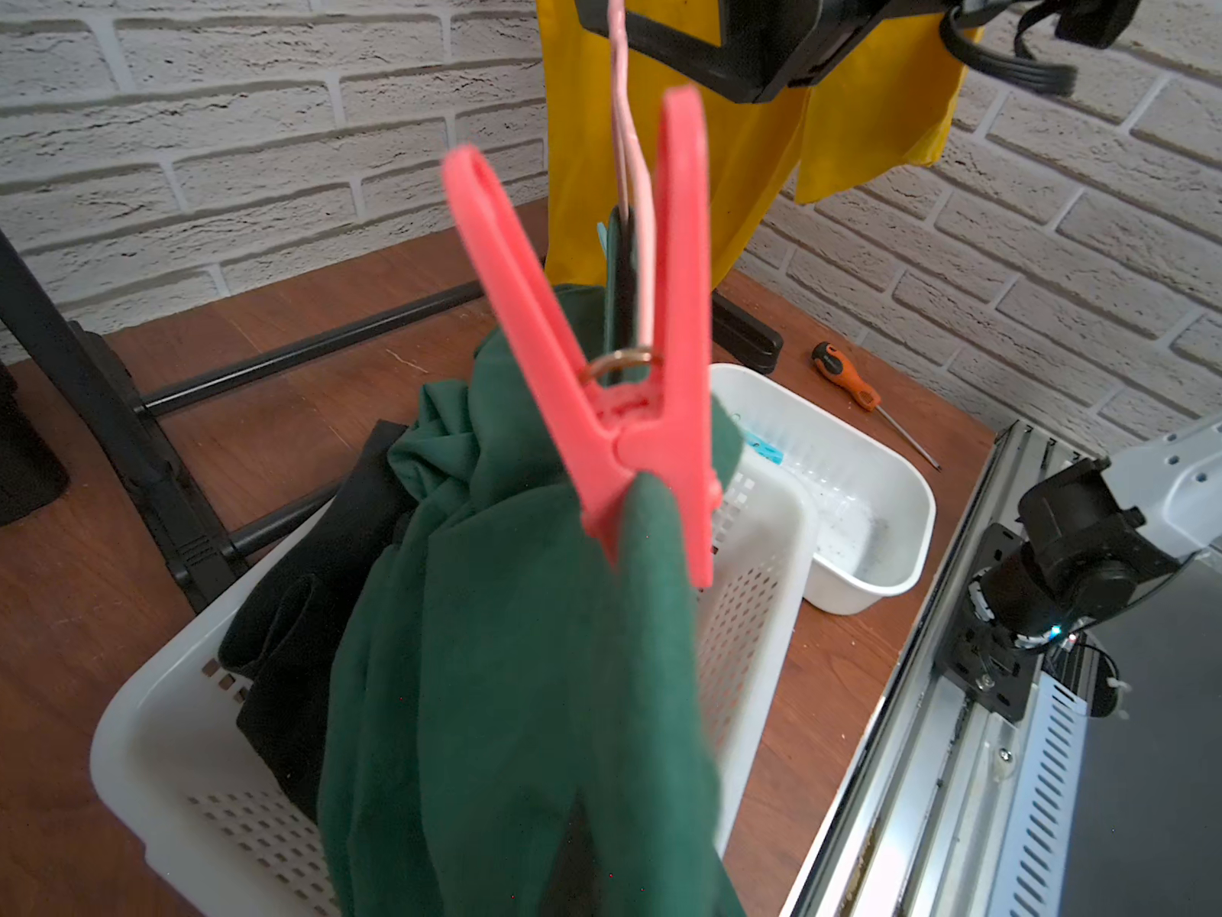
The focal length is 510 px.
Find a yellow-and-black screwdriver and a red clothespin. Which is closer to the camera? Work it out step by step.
Yellow-and-black screwdriver: at (831, 361), depth ≈ 63.9 cm
Red clothespin: at (632, 428), depth ≈ 7.8 cm
Compare the depths: 7.8 < 63.9
Closer to the camera: red clothespin
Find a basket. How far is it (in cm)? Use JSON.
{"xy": [179, 775], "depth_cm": 22.8}
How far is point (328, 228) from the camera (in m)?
0.607
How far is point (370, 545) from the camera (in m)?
0.297
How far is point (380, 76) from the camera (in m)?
0.565
